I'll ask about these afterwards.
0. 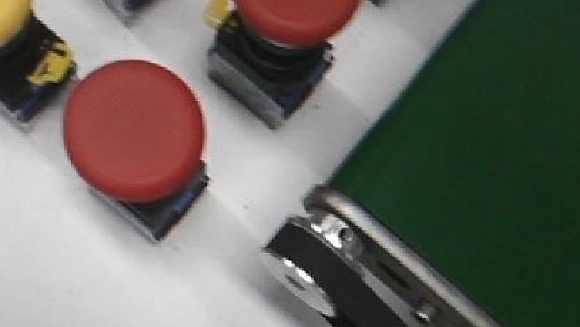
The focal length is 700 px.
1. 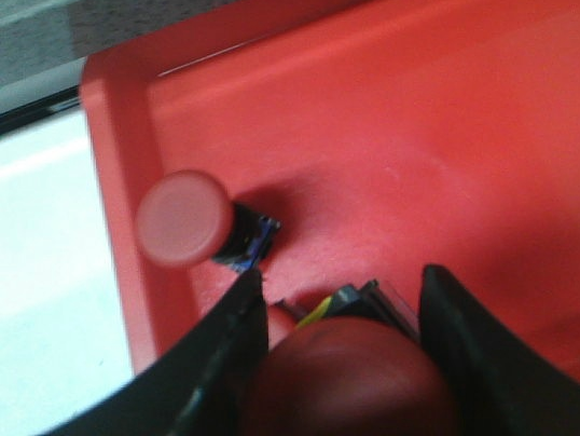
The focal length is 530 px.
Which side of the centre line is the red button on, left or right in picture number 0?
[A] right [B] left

[B] left

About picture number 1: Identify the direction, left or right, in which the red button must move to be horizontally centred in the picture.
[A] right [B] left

[A] right

